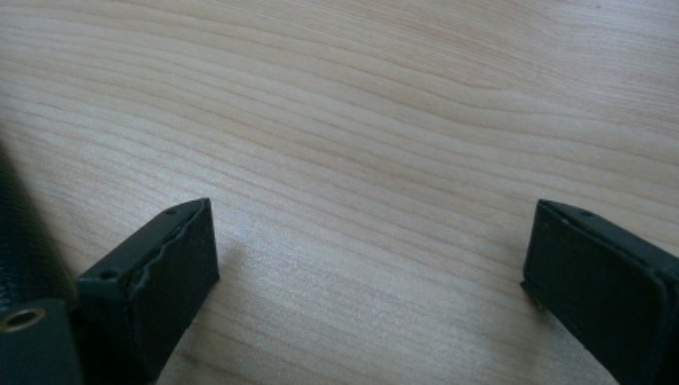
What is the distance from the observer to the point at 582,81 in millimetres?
131

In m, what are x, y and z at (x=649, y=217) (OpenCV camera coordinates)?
(0.095, 0.008, 0.105)

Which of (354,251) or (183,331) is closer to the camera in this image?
(183,331)

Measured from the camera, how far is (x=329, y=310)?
0.09 meters

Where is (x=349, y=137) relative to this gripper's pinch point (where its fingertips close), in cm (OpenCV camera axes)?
(-0.5, -2.5, 0.7)

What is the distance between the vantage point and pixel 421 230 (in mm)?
104

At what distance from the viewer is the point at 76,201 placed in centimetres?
10.9

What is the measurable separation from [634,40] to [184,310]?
0.19 metres

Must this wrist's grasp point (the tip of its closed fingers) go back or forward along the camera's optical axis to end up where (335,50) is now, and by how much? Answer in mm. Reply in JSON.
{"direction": "forward", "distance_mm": 28}

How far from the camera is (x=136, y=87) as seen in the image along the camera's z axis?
0.13 metres

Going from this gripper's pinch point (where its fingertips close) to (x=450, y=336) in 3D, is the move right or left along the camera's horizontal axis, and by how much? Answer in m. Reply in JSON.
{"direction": "right", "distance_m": 0.020}

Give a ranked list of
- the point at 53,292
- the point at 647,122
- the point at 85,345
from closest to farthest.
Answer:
the point at 85,345, the point at 53,292, the point at 647,122

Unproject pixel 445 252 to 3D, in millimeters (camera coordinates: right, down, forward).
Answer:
(31, 17, 101)

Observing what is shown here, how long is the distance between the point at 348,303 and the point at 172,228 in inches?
1.93

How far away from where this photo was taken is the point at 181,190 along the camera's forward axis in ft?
0.36

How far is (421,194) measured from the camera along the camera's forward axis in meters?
0.11

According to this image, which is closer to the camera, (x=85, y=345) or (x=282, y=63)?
(x=85, y=345)

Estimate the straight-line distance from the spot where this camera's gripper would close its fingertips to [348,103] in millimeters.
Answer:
42

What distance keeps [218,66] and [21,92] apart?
7.4cm

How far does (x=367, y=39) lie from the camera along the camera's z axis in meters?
0.14

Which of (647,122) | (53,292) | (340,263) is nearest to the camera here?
(53,292)

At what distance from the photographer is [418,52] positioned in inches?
5.49

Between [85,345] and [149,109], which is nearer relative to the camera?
[85,345]

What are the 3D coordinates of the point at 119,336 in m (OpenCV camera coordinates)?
(-0.036, 0.024, 0.057)

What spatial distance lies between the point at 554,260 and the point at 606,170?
0.06 metres

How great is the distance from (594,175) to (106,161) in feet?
0.53

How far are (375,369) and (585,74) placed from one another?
0.13 m
